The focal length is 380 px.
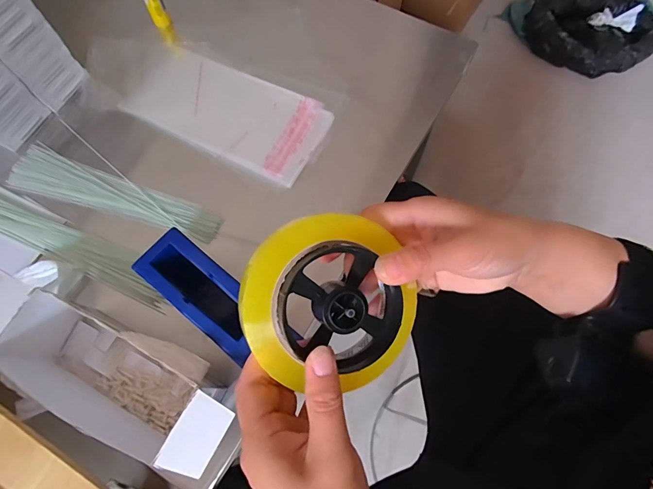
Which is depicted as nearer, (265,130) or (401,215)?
(401,215)

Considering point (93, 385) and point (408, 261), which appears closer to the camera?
point (408, 261)

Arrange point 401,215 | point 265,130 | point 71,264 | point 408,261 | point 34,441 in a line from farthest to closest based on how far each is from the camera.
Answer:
1. point 265,130
2. point 71,264
3. point 34,441
4. point 401,215
5. point 408,261

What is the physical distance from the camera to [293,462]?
0.194m

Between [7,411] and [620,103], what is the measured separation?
165.8 cm

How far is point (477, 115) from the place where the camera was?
4.130 ft

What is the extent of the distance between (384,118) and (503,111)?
85.4 centimetres

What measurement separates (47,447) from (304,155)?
0.473 meters

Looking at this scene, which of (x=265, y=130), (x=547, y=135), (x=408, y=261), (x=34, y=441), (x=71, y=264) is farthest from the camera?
(x=547, y=135)

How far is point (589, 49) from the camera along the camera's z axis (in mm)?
1211

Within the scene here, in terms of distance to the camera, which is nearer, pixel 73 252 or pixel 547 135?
pixel 73 252

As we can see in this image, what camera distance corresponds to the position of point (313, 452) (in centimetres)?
19.6

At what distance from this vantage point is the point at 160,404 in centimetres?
44.9

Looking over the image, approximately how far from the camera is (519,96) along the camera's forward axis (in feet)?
4.227

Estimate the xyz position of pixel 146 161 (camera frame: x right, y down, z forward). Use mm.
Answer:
(-276, -128, 590)

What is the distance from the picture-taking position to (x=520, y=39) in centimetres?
133.6

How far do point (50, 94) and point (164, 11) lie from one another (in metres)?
0.248

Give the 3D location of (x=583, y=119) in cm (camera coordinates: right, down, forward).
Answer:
(85.0, -41.3, 127.1)

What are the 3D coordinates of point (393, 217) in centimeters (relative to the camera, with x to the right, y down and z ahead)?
(4.4, -1.8, 25.1)

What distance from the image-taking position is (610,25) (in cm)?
129.5

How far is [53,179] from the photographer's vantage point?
0.578 m

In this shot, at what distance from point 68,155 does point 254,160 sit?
290 millimetres

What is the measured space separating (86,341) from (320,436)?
16.22 inches
